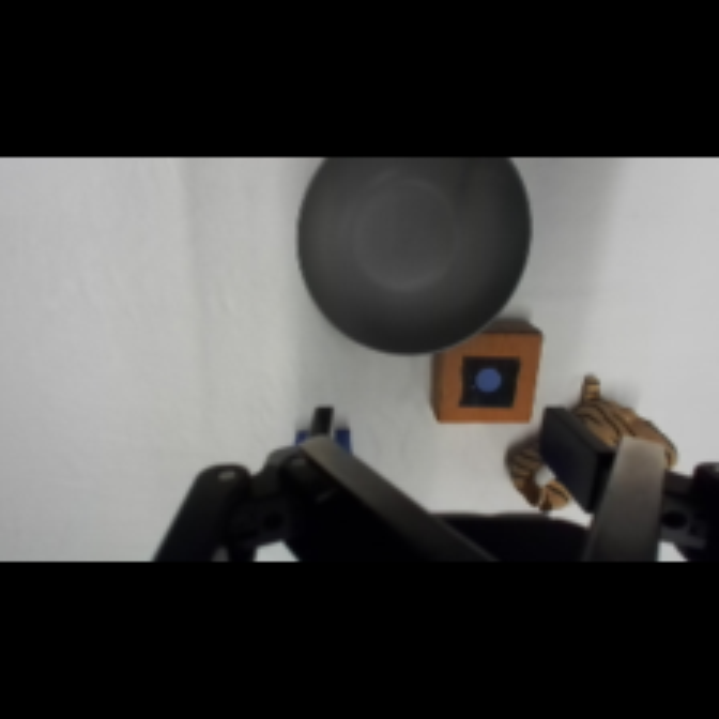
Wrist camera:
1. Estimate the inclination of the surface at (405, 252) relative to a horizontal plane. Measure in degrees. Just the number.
0
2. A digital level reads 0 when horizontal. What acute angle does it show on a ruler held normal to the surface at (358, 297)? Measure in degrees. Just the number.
38
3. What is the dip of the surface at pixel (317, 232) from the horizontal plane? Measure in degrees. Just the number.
59
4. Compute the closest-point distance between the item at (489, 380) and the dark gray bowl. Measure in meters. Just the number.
0.043
